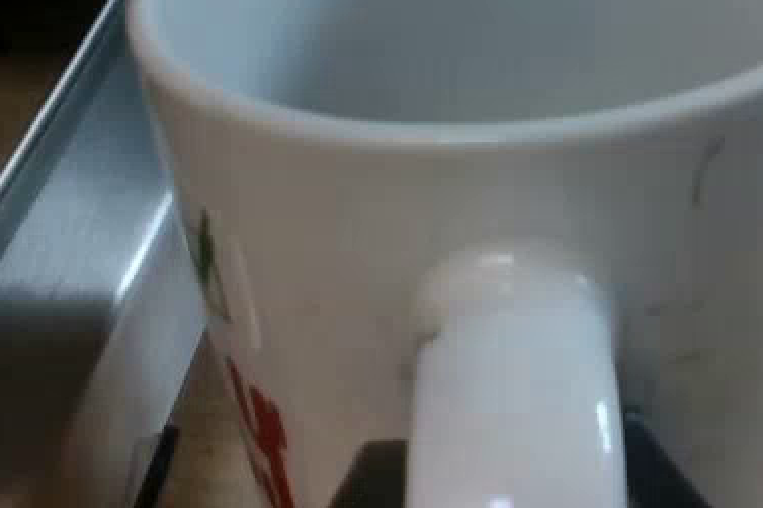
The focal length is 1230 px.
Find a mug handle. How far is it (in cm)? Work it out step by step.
Pixel: (517, 482)
Edge pixels: (408, 477), (624, 473)
Size in pixels = √((624 − 408)² + (477 − 473)²) = 216 px
True size ≈ 1.5 cm
Distance = focal length × true size / size in pixels = 1230 × 1.5 / 216 = 8.5 cm
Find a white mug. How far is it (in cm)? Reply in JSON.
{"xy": [517, 98], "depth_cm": 17.1}
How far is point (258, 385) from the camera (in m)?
0.133
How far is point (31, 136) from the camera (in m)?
0.200
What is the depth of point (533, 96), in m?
0.170
